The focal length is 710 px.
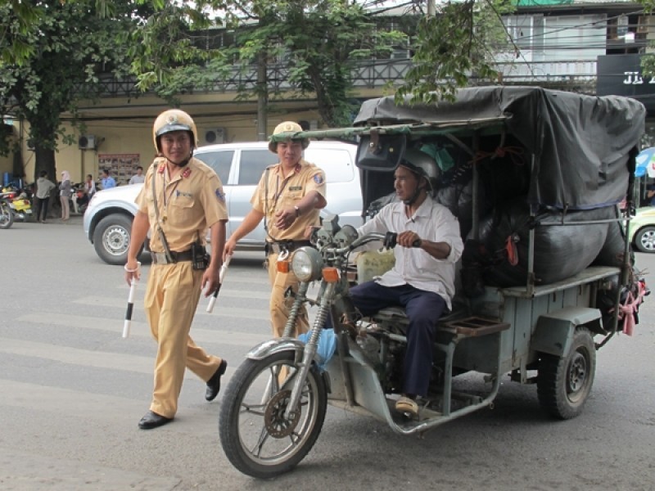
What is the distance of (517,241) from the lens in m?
4.46

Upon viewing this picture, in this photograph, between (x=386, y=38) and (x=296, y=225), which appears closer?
(x=296, y=225)

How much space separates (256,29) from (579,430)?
16.0 m

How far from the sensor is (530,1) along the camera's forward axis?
18.6m

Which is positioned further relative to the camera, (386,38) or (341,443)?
(386,38)

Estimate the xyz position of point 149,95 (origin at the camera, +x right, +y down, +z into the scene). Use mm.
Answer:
(-6359, -5365, 25531)

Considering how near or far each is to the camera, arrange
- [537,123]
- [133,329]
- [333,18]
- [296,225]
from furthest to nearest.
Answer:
1. [333,18]
2. [133,329]
3. [296,225]
4. [537,123]

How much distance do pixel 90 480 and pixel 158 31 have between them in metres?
3.22

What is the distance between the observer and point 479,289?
14.8 ft

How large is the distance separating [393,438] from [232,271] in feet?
22.6

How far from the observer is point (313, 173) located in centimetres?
518

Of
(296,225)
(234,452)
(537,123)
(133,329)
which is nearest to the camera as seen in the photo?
(234,452)

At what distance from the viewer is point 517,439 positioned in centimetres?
450

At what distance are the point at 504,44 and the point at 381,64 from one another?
14.3ft

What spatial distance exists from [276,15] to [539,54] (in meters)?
9.65

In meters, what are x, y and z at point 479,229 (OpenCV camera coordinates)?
(1.03, -0.11, 4.86)

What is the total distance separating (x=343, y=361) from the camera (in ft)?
13.0

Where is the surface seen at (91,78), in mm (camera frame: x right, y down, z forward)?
(-6561, -4651, 19859)

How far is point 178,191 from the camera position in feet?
15.0

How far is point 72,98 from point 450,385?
1938 cm

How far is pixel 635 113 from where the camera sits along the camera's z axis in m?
5.27

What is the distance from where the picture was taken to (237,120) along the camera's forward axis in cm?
2597
